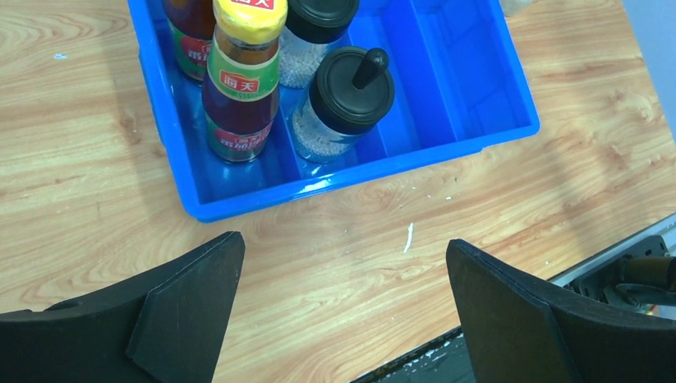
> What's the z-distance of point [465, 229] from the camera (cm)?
41.0cm
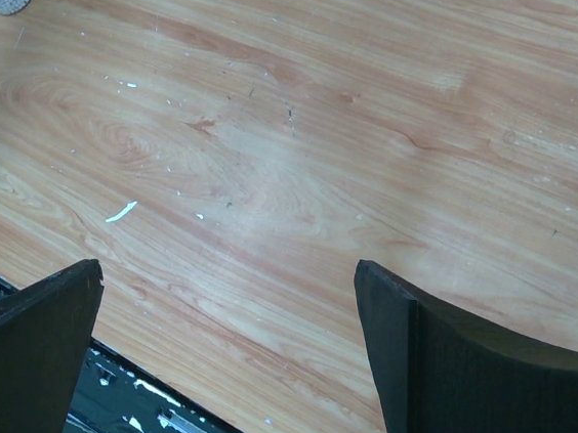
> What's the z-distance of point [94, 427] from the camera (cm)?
36.4cm
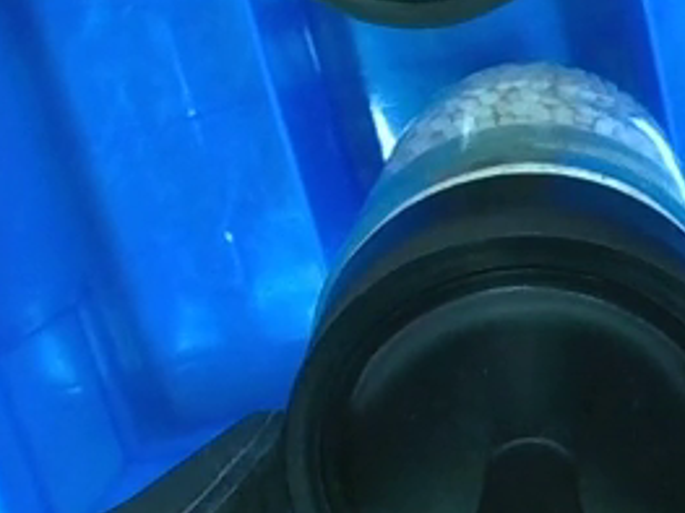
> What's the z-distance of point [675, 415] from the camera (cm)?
12.5cm
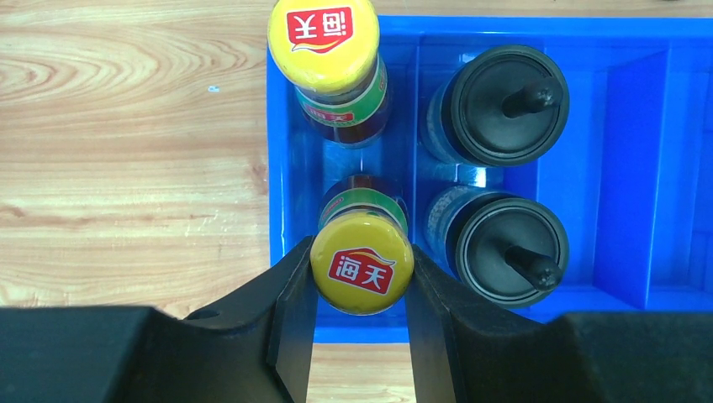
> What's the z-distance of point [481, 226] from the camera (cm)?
19.0cm
